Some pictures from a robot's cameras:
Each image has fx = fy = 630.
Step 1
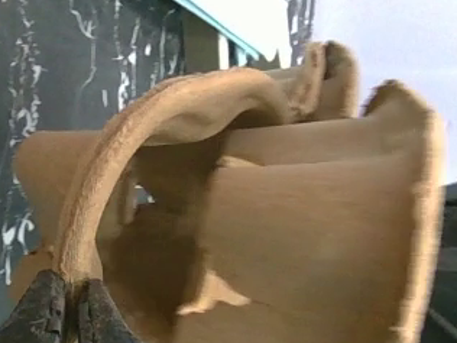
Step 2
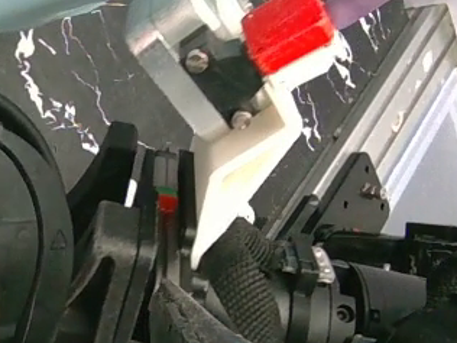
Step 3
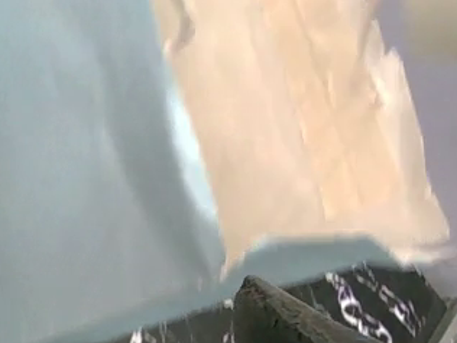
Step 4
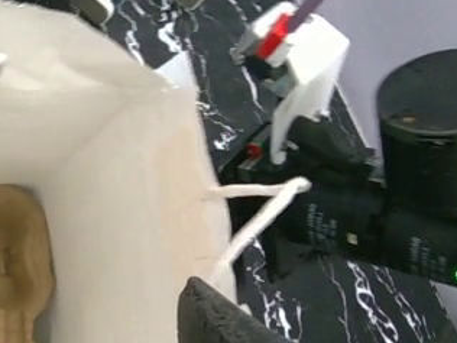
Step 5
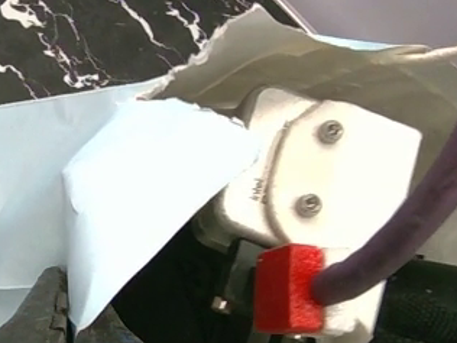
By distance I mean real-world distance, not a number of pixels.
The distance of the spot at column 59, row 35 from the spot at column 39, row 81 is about 53 mm.
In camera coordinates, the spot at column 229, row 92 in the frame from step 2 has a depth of 167 mm.
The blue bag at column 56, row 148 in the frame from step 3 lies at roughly 263 mm from the camera.
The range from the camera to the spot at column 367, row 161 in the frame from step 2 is 531 mm.
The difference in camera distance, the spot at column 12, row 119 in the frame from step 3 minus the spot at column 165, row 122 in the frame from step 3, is 79 mm.
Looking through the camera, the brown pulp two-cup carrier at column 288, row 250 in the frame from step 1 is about 142 mm away.
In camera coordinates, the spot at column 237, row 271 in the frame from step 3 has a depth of 207 mm.
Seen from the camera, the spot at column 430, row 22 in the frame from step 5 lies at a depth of 653 mm.
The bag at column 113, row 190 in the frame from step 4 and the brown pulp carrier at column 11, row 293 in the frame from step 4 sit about 149 mm from each other.
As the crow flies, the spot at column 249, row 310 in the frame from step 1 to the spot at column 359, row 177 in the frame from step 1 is 39 mm.
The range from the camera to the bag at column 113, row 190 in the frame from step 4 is 367 mm.
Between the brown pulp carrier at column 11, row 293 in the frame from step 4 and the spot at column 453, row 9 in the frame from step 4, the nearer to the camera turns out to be the brown pulp carrier at column 11, row 293 in the frame from step 4.
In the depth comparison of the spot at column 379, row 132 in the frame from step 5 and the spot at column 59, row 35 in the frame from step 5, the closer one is the spot at column 379, row 132 in the frame from step 5.
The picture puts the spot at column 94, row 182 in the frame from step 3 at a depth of 243 mm.
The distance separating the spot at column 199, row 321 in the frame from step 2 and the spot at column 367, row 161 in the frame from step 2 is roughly 438 mm.
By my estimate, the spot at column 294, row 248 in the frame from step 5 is 138 mm from the camera.
